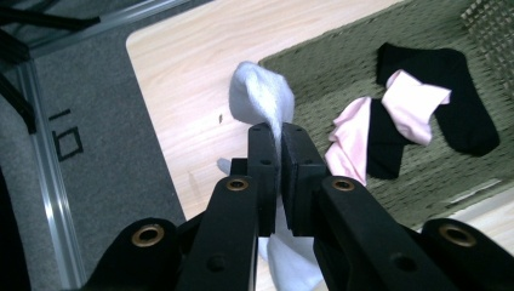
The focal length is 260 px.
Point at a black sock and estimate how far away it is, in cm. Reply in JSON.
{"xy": [438, 66], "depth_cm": 43.4}
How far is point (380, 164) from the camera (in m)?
0.407
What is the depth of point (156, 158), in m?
1.083
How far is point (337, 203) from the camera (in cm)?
6.9
